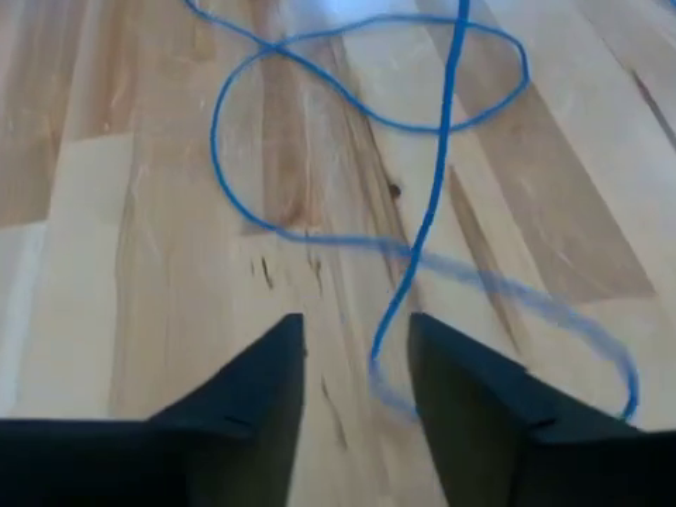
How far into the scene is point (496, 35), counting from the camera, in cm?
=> About 28.4 cm
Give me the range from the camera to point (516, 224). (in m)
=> About 0.214 m
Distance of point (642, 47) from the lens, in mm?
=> About 279 mm
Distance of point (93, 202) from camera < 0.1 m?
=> No
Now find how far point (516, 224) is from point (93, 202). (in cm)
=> About 20.3 cm
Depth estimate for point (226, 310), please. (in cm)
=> About 19.0 cm
